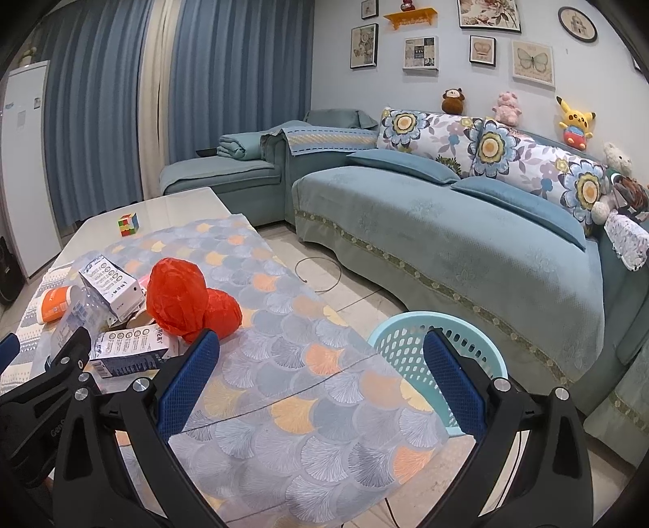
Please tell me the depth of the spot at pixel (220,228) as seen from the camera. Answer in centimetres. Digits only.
62.8
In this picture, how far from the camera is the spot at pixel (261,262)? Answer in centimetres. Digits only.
48.9
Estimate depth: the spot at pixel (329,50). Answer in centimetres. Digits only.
185.0
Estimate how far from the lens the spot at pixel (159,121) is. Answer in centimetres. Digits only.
155.6
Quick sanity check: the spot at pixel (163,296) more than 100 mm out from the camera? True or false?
True
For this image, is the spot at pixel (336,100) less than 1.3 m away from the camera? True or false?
False
